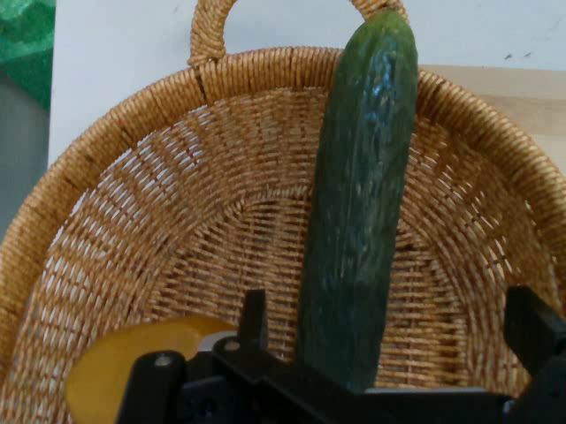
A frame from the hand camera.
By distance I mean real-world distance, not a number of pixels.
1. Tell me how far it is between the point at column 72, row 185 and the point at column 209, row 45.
9.8 centimetres
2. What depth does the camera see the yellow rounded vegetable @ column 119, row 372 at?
22.9 centimetres
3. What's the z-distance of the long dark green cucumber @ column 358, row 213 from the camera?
21.8 centimetres
